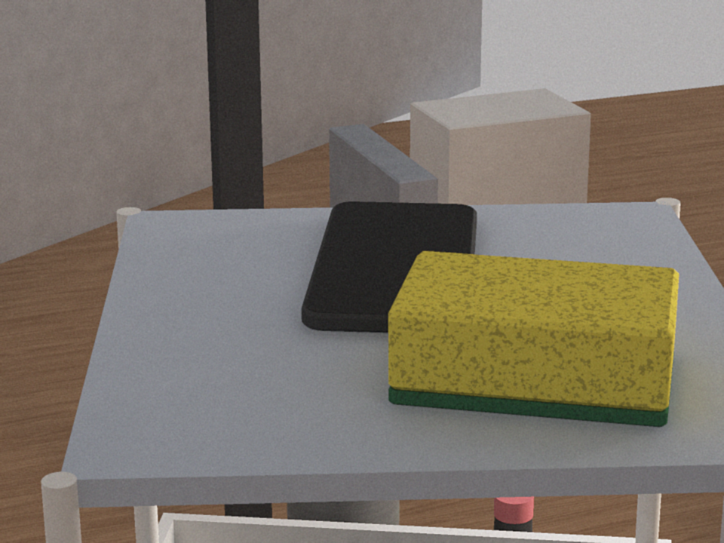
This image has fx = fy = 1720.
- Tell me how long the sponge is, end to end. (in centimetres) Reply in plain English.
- It's about 10.5 cm long.
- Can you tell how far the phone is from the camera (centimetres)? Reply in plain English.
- 77.4 cm or so.
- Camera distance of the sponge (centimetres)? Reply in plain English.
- I'd say 62.9 cm.
